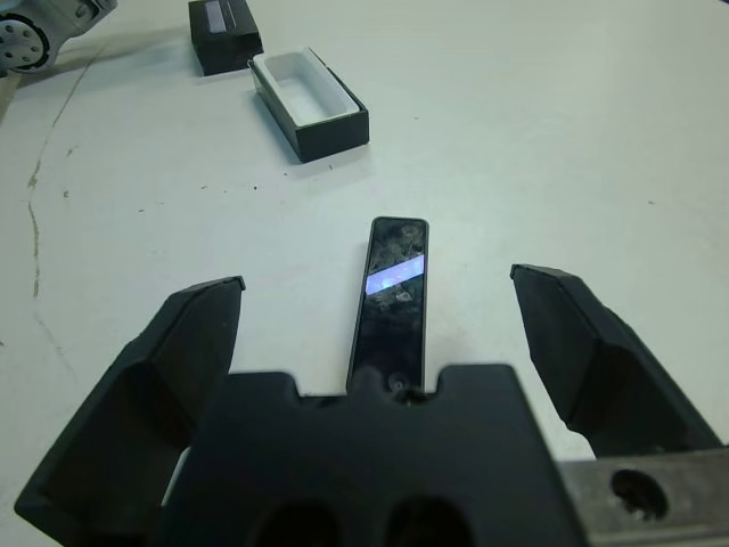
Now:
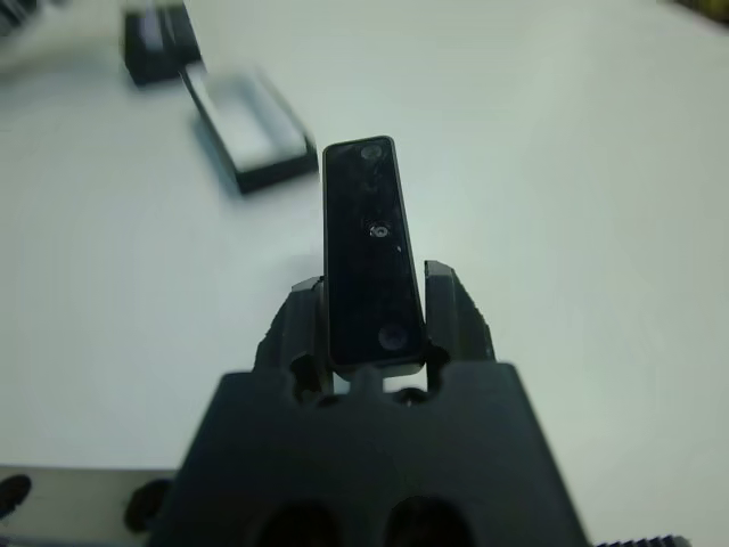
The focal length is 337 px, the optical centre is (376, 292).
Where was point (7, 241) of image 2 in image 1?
[97, 197]
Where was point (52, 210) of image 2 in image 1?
[136, 172]
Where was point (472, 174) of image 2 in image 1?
[517, 136]
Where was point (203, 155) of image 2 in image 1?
[264, 126]
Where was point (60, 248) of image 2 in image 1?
[145, 203]
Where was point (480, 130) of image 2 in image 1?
[525, 97]
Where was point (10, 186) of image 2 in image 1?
[97, 153]
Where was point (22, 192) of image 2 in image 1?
[108, 158]
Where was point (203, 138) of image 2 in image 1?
[264, 112]
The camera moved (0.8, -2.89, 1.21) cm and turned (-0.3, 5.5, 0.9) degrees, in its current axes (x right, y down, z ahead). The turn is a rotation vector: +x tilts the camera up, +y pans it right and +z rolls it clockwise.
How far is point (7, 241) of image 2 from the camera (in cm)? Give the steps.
Match in image 1: (97, 197)
Lens distortion: too large to triangulate
Depth by eye ≈ 17.6 cm
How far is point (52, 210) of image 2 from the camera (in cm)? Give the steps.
Match in image 1: (136, 172)
Lens distortion: small
Without the rotation = (136, 172) rotated by (0.3, -5.5, -0.9) degrees = (81, 165)
Shift in y = 165 - 210 = -45 px
Pixels from centre = 165 - 292 = -127 px
Depth = (focal length · move down - pixels from centre · move ahead) / shift = (337 · (-2.89) - (-127) · 1.21) / (-45) = (-973.93 - (-153.67)) / (-45) = -820.26 / (-45) = 18.2 cm
